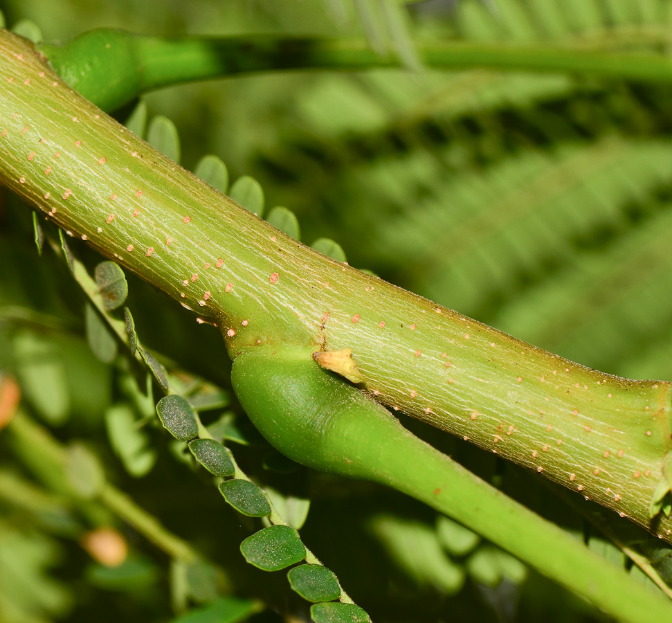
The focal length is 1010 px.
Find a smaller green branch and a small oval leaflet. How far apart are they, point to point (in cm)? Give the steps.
Smaller green branch: at (106, 495), depth ≈ 16.0 cm
Small oval leaflet: at (273, 548), depth ≈ 11.0 cm
Difference across the image ≈ 3.0 cm
Depth difference = 16.0 - 11.0 = 5.0 cm
Total distance = √(difference across the image² + depth difference²) = √(3.0² + 5.0²) = 5.8 cm
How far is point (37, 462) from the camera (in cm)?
17.4
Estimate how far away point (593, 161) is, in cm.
20.1
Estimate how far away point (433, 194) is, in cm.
20.4
